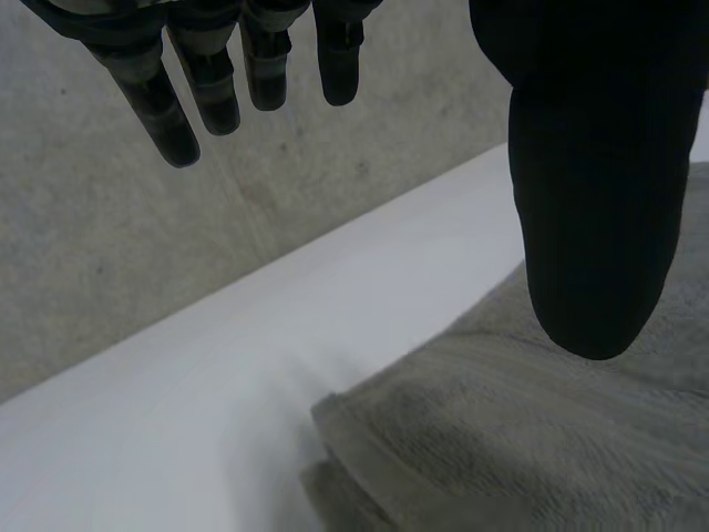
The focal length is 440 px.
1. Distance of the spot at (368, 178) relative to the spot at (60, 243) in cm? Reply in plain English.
roughly 45.9 cm
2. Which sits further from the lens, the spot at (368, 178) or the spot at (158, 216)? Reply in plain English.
The spot at (368, 178), by depth.
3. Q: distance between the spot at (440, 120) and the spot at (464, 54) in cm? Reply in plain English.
approx 13.0 cm
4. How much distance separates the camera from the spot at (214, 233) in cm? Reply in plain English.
The depth is 64.1 cm.
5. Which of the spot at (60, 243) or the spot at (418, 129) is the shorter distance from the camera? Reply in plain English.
The spot at (60, 243) is closer to the camera.
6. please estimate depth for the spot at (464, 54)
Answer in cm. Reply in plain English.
Around 79.1 cm.
